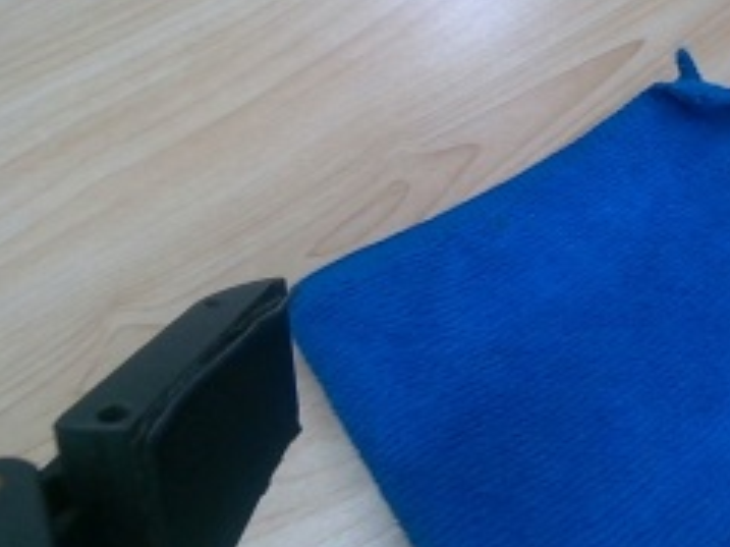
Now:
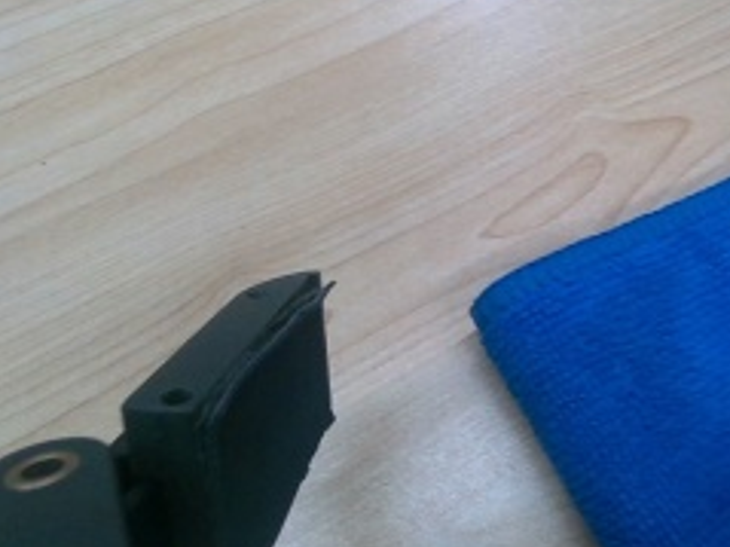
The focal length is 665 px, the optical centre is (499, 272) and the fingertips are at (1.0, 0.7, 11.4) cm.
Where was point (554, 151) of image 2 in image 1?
[368, 183]
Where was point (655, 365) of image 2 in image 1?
[412, 337]
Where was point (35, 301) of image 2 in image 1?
out of view
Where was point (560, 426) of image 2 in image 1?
[332, 386]
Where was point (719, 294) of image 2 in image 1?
[477, 280]
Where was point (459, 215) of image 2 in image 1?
[290, 241]
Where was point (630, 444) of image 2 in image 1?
[385, 395]
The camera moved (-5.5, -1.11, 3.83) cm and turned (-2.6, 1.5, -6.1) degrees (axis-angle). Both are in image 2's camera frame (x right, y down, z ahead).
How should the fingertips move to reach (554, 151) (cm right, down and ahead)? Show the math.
In image 1: (368, 183)
Lens distortion: small
With the camera's turn undone = (368, 183) rotated by (2.6, -1.5, 6.1) degrees = (361, 137)
Disparity in x = 361 - 554 = -193 px
Pixels from centre = 361 - 499 = -138 px
Depth = (focal length * move right - pixels from centre * move ahead) / disparity = (665 * (-5.5) - (-138) * 3.83) / (-193) = (-3657.5 - (-528.54)) / (-193) = -3128.96 / (-193) = 16.2 cm
Right of the camera = (x - centre x) * depth / focal length = (554 - 499) * 16.2 / 665 = 1.3 cm
Down from the camera = (y - centre y) * depth / focal length = (151 - 272) * 16.2 / 665 = -2.9 cm
Offset = (right, down, depth) - fingertips = (1.3, -2.9, 16.2) - (1.0, 0.7, 11.4) = (0.3, -3.6, 4.8) cm
Between the fingers? no
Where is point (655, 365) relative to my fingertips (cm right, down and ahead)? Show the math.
In image 1: (412, 337)
Lens distortion: small
With the camera's turn undone = (412, 337) rotated by (2.6, -1.5, 6.1) degrees = (390, 296)
Disparity in x = 390 - 655 = -265 px
Pixels from centre = 390 - 499 = -109 px
Depth = (focal length * move right - pixels from centre * move ahead) / disparity = (665 * (-5.5) - (-109) * 3.83) / (-265) = (-3657.5 - (-417.47)) / (-265) = -3240.03 / (-265) = 12.2 cm
Right of the camera = (x - centre x) * depth / focal length = (655 - 499) * 12.2 / 665 = 2.9 cm
Down from the camera = (y - centre y) * depth / focal length = (365 - 272) * 12.2 / 665 = 1.7 cm
Offset = (right, down, depth) - fingertips = (2.9, 1.7, 12.2) - (1.0, 0.7, 11.4) = (1.9, 1.0, 0.8) cm
Between the fingers? maybe
